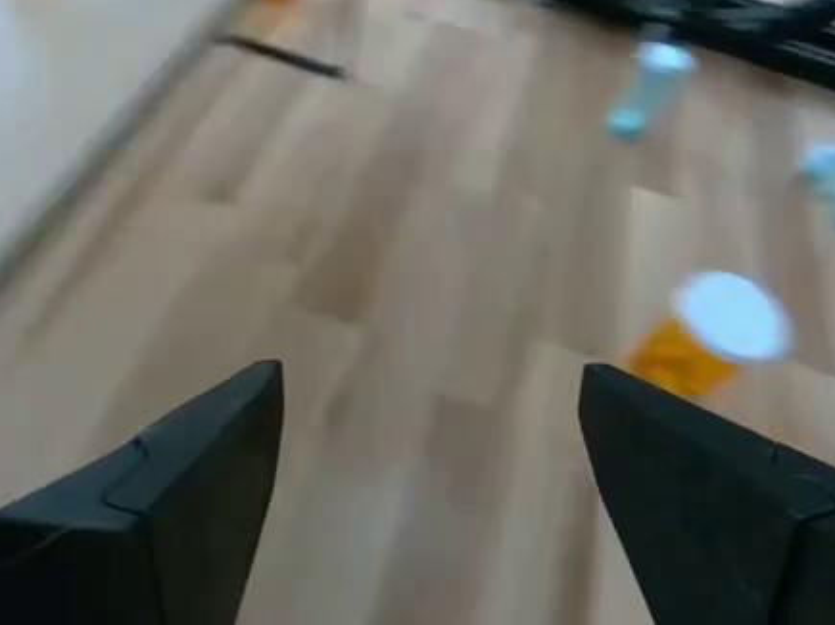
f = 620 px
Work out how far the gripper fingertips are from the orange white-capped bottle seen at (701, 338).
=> 7.9 in
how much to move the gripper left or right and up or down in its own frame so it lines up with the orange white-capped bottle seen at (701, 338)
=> 4.9 in right and 2.2 in down
